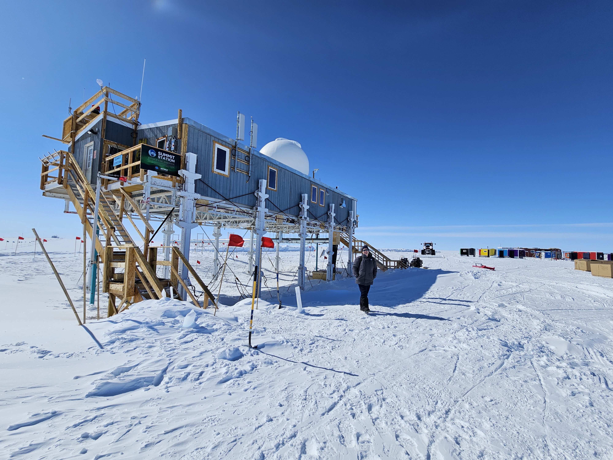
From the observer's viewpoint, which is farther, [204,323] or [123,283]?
[123,283]

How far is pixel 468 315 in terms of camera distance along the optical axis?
8859mm

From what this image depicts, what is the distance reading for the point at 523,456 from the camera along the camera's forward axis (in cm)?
288

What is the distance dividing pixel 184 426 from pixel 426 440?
263 cm

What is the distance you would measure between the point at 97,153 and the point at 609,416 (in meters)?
18.3

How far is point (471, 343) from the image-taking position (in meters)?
6.24

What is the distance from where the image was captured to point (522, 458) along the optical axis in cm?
286

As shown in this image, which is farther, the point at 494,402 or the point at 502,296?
the point at 502,296

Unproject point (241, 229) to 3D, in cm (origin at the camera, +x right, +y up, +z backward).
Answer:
(-650, 5, -2816)

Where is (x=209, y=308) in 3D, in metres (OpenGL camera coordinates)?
(-3.19, -2.59, -9.27)

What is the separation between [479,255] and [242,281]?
63.9 meters

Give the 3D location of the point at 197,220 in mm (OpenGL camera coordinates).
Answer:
(-8063, 697, -20828)

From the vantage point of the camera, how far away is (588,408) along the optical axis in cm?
378

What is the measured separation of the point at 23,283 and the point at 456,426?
23109 millimetres

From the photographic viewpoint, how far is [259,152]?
54.2 ft

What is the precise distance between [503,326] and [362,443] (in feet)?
21.7

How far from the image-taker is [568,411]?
371 cm

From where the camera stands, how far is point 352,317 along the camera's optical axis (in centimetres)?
855

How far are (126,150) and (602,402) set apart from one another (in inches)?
590

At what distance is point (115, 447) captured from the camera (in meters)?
2.64

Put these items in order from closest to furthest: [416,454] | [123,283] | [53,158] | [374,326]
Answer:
[416,454] → [374,326] → [123,283] → [53,158]

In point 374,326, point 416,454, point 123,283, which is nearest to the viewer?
point 416,454
